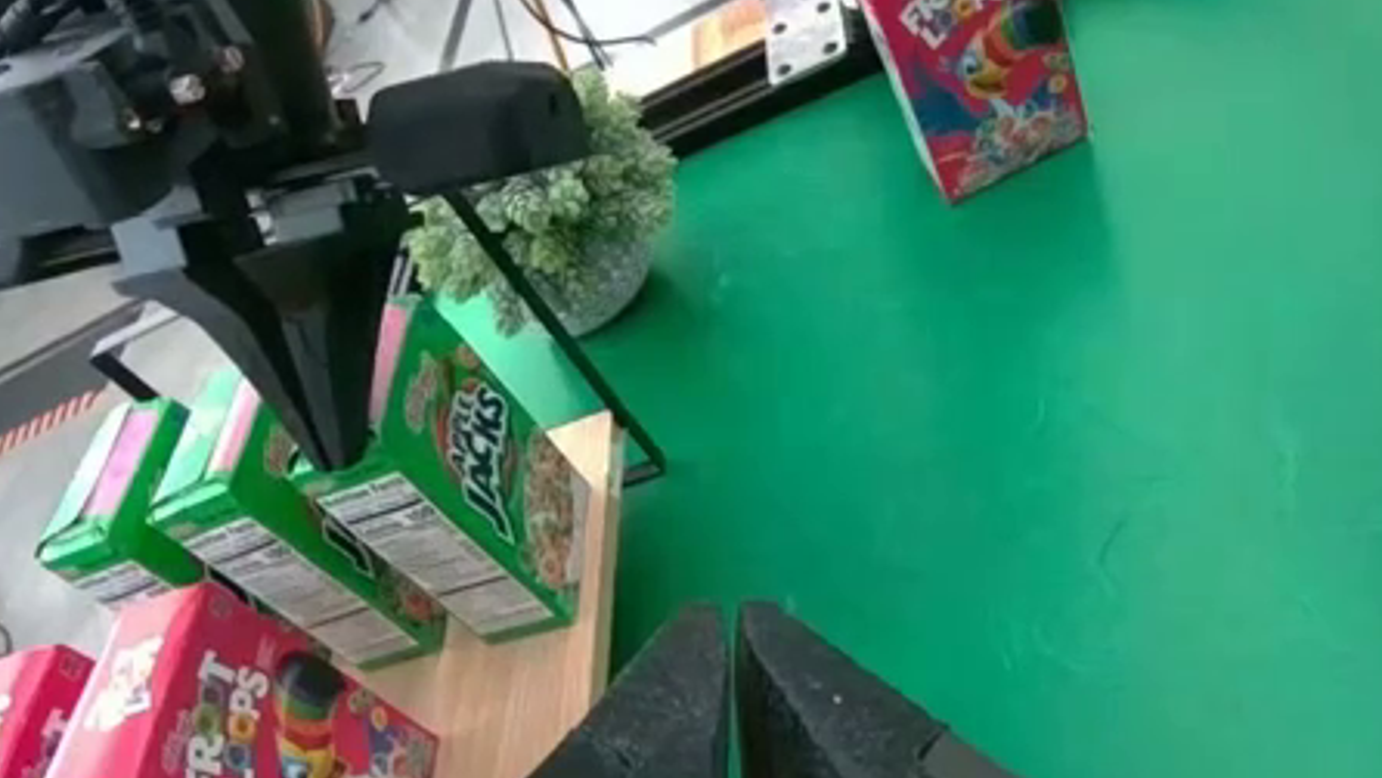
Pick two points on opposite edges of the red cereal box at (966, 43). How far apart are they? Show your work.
True size ≈ 7.5 cm
Endpoints: (892, 74), (1058, 7)
Size in the image = √((1058 − 892)² + (74 − 7)²) = 179 px
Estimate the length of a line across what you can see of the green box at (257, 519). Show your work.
True size ≈ 12.1 cm
Endpoints: (184, 434), (379, 663)
Size in the image = √((379 − 184)² + (663 − 434)²) = 301 px
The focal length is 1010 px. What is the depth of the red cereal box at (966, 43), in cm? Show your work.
Depth = focal length × true size / size in the image = 1010 × 7.5 / 179 = 42.3 cm
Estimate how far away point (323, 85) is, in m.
0.276
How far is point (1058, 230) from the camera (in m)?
0.449
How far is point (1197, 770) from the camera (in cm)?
29.5
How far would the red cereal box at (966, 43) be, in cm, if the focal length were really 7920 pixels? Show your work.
Depth = focal length × true size / size in the image = 7920 × 7.5 / 179 = 331.8 cm
